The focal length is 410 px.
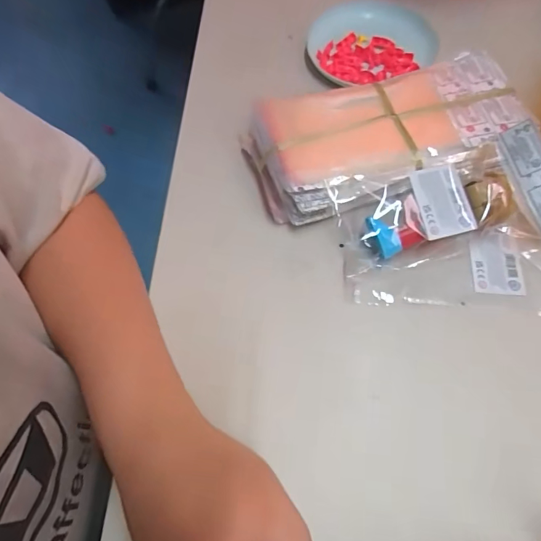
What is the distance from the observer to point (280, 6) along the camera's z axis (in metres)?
0.600

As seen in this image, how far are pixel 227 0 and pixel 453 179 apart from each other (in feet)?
1.630

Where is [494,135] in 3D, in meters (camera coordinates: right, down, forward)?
(0.202, -0.123, 0.355)

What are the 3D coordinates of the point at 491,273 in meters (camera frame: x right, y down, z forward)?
(0.188, 0.001, 0.343)

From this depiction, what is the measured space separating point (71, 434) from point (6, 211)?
14.4 cm

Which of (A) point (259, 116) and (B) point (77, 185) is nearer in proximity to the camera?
(B) point (77, 185)

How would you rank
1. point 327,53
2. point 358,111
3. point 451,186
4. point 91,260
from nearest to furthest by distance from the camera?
point 91,260 → point 451,186 → point 358,111 → point 327,53

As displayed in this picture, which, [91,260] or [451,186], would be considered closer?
[91,260]

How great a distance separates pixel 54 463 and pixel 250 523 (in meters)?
0.120

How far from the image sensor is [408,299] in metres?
0.337

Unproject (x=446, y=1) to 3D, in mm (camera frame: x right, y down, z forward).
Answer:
(232, -357, 511)

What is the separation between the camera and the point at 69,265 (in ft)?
0.944

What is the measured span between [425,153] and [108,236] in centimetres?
28.2

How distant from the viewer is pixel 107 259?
307mm

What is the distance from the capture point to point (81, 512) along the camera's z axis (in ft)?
0.919

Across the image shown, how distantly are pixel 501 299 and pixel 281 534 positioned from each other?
0.811 feet

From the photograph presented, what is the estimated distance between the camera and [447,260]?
0.344 metres

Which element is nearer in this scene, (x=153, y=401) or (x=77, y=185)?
(x=153, y=401)

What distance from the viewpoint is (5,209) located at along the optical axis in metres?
0.261

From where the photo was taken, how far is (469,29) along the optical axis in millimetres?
525

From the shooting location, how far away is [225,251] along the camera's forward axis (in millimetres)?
380

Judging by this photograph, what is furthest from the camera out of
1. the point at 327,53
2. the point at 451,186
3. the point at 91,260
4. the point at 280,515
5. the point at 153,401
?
the point at 327,53

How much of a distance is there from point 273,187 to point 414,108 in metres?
0.159
